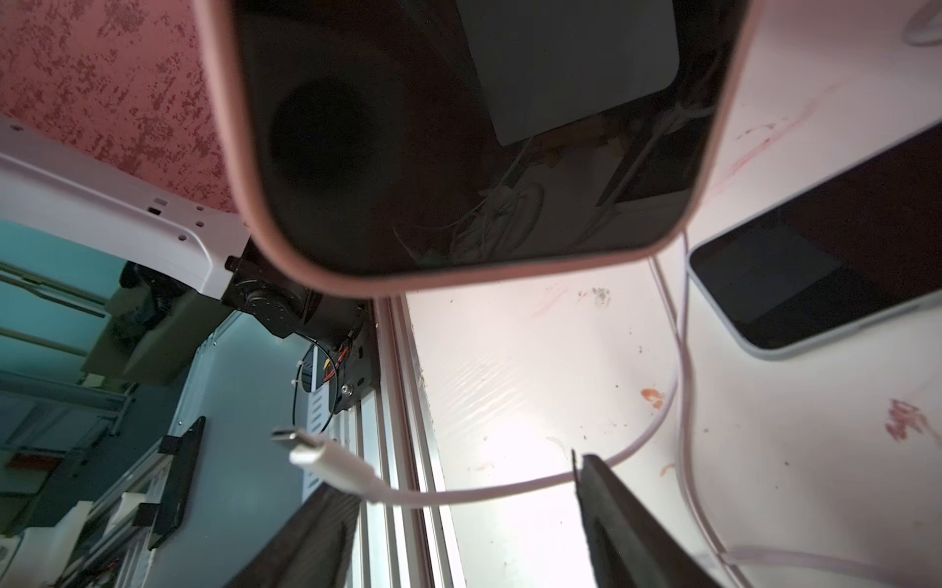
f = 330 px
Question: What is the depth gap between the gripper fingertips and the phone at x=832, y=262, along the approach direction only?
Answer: Approx. 9.2cm.

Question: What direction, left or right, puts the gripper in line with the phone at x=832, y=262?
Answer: Right.

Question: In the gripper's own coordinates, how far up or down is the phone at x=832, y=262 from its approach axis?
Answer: Up: 2.4cm.

